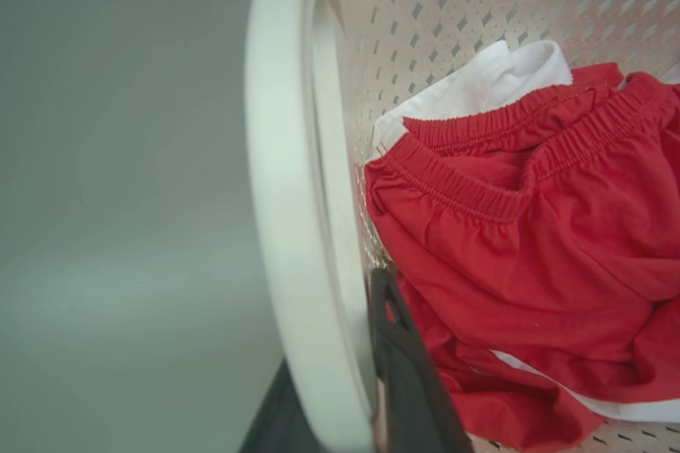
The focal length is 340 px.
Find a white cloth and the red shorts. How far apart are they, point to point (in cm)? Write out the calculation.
White cloth: at (488, 77), depth ≈ 18.1 cm
Red shorts: at (572, 246), depth ≈ 15.3 cm
Offset in the image plane ≈ 9.7 cm
Depth offset = 18.1 − 15.3 = 2.8 cm
Distance = √(offset in the image plane² + depth offset²) = √(9.7² + 2.8²) = 10.1 cm
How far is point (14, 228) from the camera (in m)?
0.35
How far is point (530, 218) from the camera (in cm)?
15.9
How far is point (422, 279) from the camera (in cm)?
17.4
